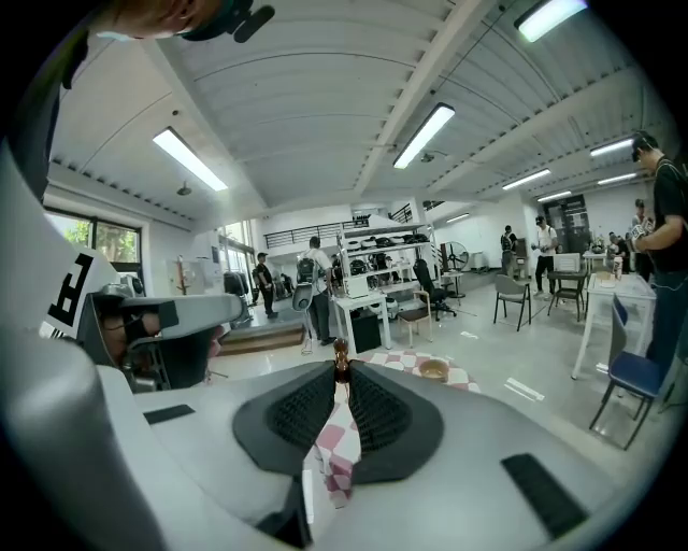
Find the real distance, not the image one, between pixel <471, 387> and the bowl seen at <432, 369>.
0.16 m.
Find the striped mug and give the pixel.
Not found.
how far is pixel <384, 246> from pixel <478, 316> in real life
2.13 m.
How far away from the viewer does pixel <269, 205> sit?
2.96 m.
